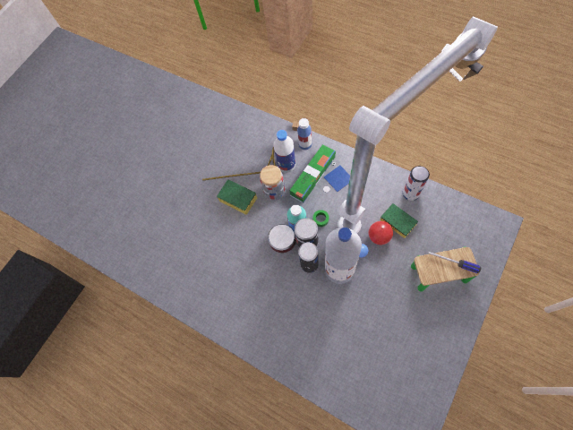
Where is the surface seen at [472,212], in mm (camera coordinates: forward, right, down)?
(1265, 563, -7)

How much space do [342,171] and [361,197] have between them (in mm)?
326

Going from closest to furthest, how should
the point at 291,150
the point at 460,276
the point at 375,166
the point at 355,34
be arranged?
the point at 460,276 < the point at 291,150 < the point at 375,166 < the point at 355,34

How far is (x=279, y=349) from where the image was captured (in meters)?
1.16

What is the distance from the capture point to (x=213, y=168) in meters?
1.40

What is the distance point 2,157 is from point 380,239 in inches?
54.54

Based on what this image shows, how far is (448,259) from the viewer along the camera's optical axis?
1123 mm

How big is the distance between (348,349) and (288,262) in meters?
0.30

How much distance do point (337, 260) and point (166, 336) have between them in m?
1.33

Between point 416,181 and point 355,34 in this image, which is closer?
point 416,181

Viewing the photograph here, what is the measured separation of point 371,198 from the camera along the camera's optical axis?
1310 mm

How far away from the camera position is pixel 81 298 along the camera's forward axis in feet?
6.94

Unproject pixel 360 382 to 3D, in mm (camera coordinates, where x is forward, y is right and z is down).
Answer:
(1106, 198, 449)

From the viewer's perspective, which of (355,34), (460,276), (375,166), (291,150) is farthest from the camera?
(355,34)

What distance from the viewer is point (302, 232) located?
115.4cm

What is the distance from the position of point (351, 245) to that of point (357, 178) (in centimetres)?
15.6

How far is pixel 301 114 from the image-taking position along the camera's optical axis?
2447 mm

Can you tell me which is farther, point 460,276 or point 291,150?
point 291,150

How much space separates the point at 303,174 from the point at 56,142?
36.73 inches

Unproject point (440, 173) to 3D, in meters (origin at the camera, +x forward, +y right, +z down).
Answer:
(2.227, 0.826, -0.223)

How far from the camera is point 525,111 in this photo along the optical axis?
2330 mm

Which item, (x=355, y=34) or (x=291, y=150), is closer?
(x=291, y=150)

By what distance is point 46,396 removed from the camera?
194.1 centimetres
